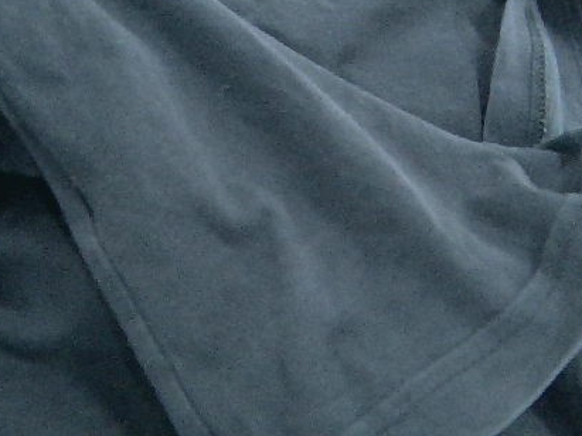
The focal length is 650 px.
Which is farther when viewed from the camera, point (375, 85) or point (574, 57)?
point (574, 57)

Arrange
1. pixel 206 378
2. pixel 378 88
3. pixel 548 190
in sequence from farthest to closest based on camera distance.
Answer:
pixel 378 88 → pixel 548 190 → pixel 206 378

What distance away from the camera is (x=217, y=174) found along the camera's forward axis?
184mm

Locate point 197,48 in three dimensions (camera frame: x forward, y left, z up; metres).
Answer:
(0.197, 0.028, 0.050)

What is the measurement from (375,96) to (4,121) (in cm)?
11.7

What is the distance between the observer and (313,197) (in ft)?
0.616

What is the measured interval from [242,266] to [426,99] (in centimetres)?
10.3

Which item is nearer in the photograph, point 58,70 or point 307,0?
point 58,70

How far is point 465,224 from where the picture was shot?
19.5cm

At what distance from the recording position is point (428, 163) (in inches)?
8.20

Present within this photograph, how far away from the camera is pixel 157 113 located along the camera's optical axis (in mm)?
184

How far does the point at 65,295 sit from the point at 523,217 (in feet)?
0.435

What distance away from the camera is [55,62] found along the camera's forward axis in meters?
0.181

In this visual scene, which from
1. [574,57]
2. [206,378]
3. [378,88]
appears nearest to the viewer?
[206,378]

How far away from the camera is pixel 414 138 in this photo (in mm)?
213

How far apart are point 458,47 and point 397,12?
0.027 metres

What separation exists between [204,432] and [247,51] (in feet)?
0.357

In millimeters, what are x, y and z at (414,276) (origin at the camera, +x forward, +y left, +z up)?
(182, -34, -16)

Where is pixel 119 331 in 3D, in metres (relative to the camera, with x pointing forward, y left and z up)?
(0.181, 0.048, -0.032)

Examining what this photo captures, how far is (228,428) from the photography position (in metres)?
0.166

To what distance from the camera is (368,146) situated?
19.0 cm
